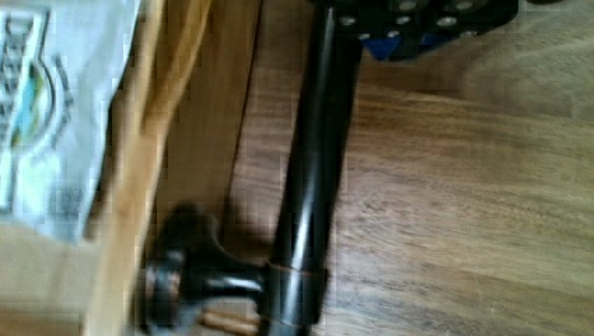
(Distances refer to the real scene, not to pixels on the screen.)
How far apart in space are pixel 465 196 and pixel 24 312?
0.239 metres

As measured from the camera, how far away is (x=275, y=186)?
229 mm

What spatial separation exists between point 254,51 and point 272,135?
0.048 meters

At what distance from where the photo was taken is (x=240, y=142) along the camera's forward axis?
0.755 ft

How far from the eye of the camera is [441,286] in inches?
8.54

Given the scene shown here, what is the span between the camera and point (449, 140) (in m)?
0.224

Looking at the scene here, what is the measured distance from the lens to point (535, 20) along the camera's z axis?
22.6 centimetres

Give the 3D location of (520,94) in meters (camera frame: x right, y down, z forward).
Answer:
(0.111, -0.035, 0.223)

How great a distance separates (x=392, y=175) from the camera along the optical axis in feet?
0.738

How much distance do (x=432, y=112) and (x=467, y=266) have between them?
80 mm

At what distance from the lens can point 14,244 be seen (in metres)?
0.232

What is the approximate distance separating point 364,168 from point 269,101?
0.062m

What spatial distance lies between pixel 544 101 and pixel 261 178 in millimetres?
151

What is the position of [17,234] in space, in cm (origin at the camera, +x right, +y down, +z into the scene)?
(-15.3, 3.8, 23.2)

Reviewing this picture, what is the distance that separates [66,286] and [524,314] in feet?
0.765

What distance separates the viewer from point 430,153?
0.224 m

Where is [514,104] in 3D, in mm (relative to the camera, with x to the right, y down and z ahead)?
(108, -30, 222)

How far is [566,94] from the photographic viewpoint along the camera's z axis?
8.68 inches
